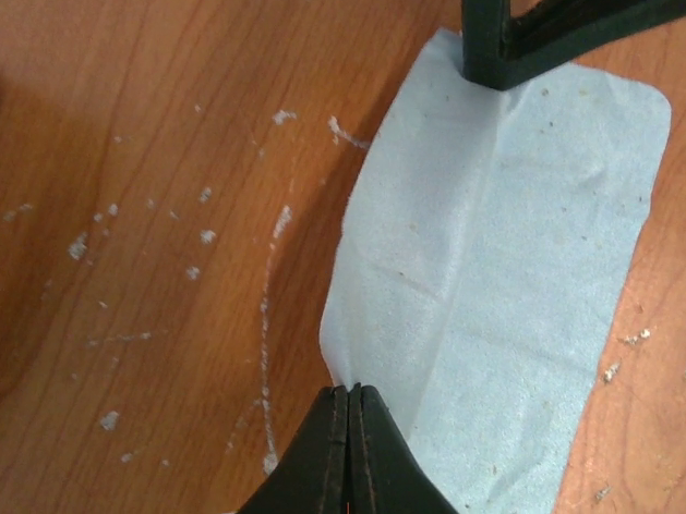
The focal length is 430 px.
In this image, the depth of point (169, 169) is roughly 5.5 inches.
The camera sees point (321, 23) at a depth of 5.6 inches.
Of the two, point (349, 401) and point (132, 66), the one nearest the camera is point (349, 401).
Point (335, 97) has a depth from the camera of 5.4 inches.
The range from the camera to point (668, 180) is 5.0 inches.
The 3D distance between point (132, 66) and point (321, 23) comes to 2.6 inches.
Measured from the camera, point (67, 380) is 5.2 inches away.
